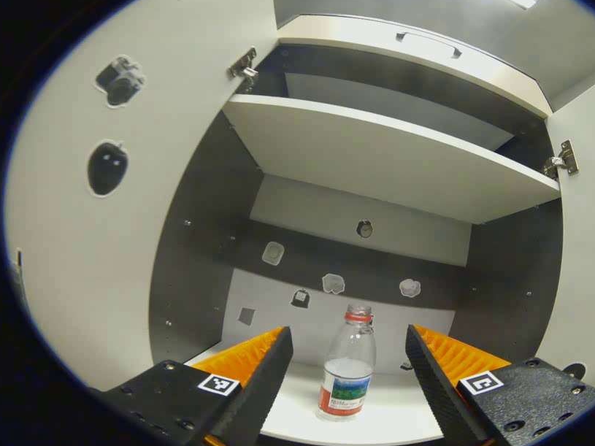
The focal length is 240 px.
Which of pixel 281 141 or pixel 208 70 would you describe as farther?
pixel 281 141

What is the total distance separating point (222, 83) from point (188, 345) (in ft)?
1.367

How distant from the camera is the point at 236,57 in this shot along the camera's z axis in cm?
20.7

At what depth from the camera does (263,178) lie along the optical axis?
0.483 m

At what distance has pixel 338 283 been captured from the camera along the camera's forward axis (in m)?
0.427

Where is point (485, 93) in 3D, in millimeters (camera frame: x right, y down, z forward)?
(282, -239, 222)

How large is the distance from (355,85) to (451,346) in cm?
43.7

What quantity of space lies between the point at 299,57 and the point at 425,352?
18.18 inches

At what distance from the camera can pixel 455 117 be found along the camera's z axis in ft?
1.023

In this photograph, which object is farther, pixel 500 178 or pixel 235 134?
pixel 235 134

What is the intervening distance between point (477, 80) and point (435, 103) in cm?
9.7

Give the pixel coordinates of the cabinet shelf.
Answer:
(389, 416)

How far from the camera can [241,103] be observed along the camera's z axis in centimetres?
25.1

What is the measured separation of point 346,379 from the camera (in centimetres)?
21.9

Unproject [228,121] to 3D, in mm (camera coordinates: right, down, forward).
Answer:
(-104, -157, 291)

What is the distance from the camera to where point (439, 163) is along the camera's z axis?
0.812 feet

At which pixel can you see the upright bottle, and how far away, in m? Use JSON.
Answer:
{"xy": [347, 373], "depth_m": 0.223}

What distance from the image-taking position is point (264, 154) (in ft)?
1.264

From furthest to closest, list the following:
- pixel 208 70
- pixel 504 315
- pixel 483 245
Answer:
pixel 483 245 → pixel 504 315 → pixel 208 70
